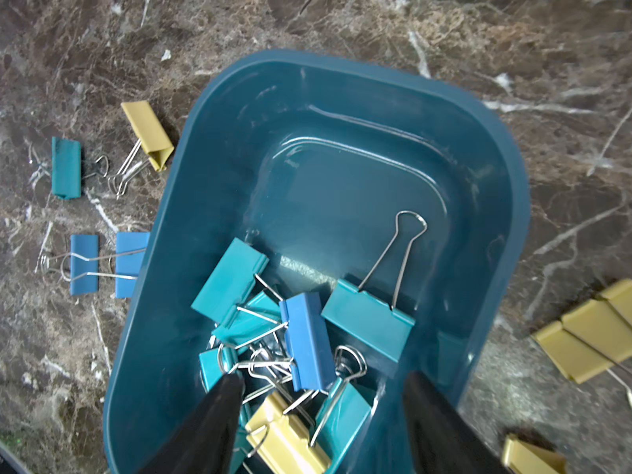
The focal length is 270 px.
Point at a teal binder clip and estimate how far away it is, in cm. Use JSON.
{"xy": [372, 320], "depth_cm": 15.9}
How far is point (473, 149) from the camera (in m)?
0.115
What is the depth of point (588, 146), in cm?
14.4
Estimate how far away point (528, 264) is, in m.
0.151
